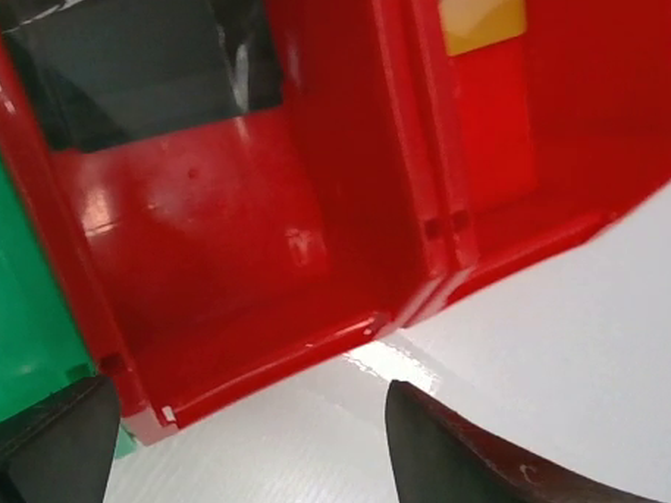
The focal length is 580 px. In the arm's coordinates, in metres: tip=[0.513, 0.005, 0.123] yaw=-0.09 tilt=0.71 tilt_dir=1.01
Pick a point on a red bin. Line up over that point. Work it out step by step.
Red bin: pixel (260, 247)
Spot straight below the gripper: (165, 301)
Gap right in the picture ≈ 0.041 m
Gap up in the picture ≈ 0.021 m
Picture right, in the arm's axes = (cos(yaw), sin(yaw)) = (cos(-0.09), sin(-0.09)) = (0.996, -0.090)
Picture up, in the arm's axes = (-sin(yaw), cos(yaw)) = (0.090, 0.996)
Move = gap right × picture right + gap up × picture up = 0.041 × (0.996, -0.090) + 0.021 × (0.090, 0.996) = (0.043, 0.017) m
New position = tip + move = (0.513, 0.005) + (0.043, 0.017) = (0.556, 0.022) m
Length of the move = √(0.043² + 0.017²) = 0.046 m
Lined up before moving (within 0.02 m)? 0.046 ≥ 0.02, so no
